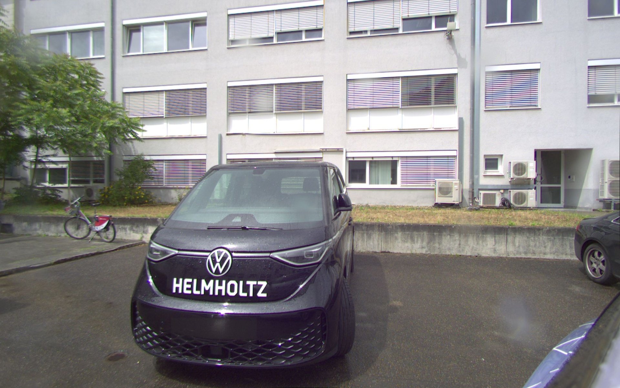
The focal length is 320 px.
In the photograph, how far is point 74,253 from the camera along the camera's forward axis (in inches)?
276

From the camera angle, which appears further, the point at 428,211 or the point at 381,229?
the point at 428,211

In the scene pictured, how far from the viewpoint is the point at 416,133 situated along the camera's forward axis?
12601 mm

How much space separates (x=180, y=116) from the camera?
14641 mm

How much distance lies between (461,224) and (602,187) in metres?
8.23

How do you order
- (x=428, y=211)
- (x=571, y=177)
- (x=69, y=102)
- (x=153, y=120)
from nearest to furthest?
(x=428, y=211) → (x=69, y=102) → (x=571, y=177) → (x=153, y=120)

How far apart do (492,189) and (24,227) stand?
51.2 feet

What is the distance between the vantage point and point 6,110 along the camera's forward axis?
33.2ft

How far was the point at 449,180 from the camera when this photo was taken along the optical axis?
1198 cm

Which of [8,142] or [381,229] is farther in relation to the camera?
[8,142]

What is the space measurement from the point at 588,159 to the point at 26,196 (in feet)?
69.5

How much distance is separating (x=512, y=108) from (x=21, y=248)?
51.2 feet

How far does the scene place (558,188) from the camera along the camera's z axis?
13.9m

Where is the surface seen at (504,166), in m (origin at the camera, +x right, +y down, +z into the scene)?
(7.48, -0.86, 12.06)

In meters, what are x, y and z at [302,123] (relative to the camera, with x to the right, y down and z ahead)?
(-0.13, -2.70, 13.58)

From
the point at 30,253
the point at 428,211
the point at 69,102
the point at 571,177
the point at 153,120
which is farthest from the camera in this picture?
the point at 153,120

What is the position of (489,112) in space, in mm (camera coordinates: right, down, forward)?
(6915, -2829, 12073)

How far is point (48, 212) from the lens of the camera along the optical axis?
31.7 feet

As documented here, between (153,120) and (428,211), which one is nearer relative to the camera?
(428,211)

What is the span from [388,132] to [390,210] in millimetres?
3466

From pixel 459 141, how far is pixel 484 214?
392cm

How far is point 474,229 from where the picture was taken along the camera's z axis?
717 centimetres

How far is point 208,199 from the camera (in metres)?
3.87
